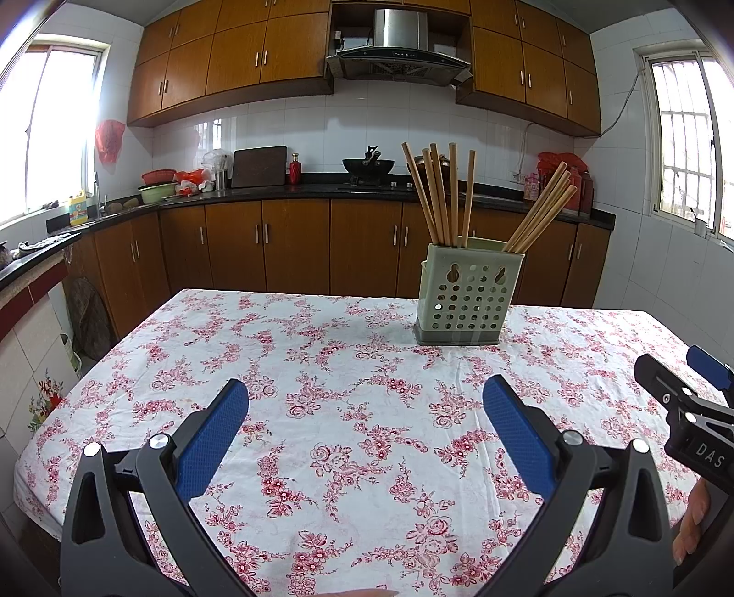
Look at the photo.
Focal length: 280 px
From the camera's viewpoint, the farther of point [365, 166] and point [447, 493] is point [365, 166].
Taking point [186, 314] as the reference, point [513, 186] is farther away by 143.7 cm.
